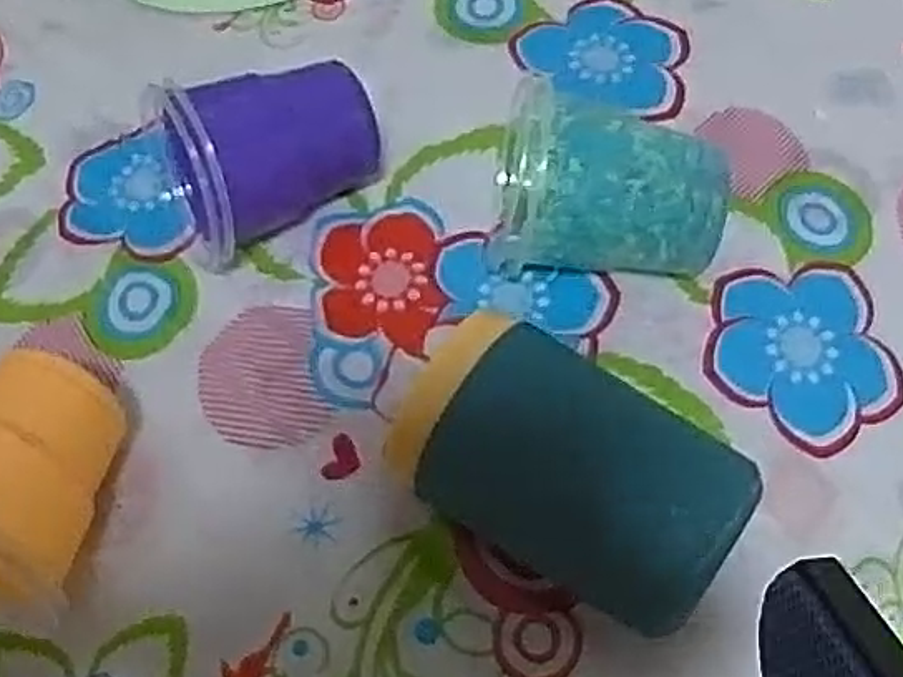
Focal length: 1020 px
Prompt: Suppose the camera faces due south. Is the orange cup at (14, 462) on the west or east side of the dark teal cup at (588, 470)?
Response: East

Prompt: If the arm picks up objects in order from the left of the image to the right, which does it grab first, the orange cup at (14, 462) or the dark teal cup at (588, 470)?
Response: The orange cup

